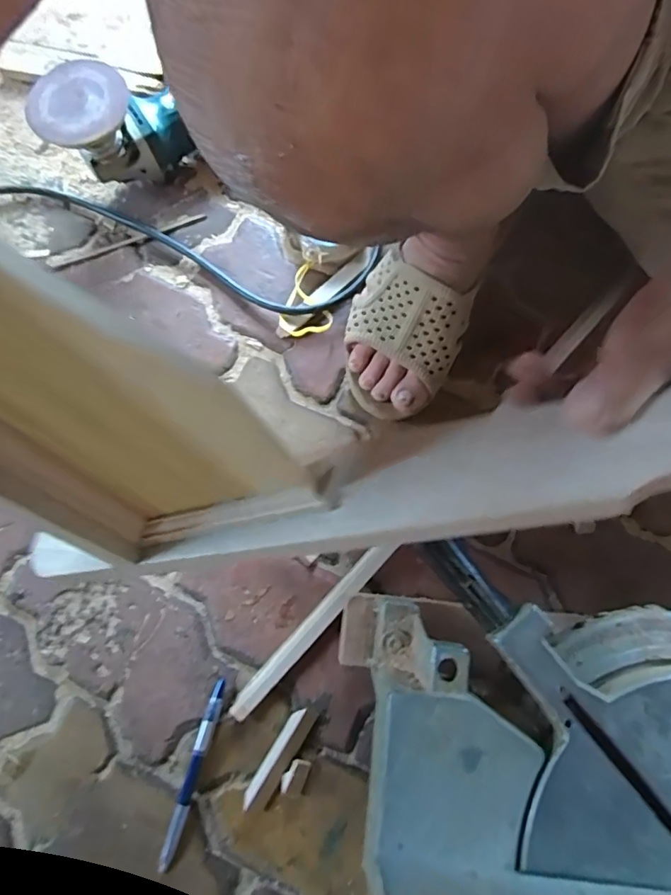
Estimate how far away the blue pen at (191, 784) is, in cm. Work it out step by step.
Edges: (223, 677), (161, 873)
True size across the line of sight ≈ 17.4 cm
Size in pixels = sqrt((223 - 161)^2 + (873 - 677)^2) = 206 px
Focal length ≈ 510 px
Distance from the camera = focal length * true size / size in pixels = 510 * 17.4 / 206 = 43.1 cm
